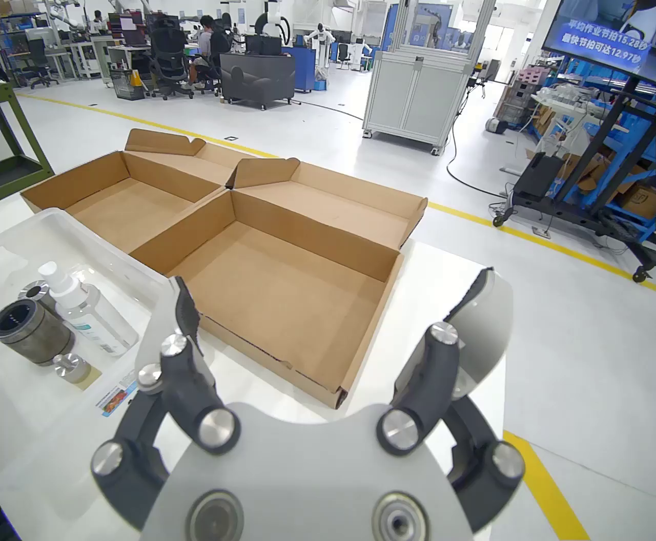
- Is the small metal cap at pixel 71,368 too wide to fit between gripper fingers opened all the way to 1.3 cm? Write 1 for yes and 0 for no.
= 1
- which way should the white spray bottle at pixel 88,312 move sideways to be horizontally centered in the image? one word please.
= right
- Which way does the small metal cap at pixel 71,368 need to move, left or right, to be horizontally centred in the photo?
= right
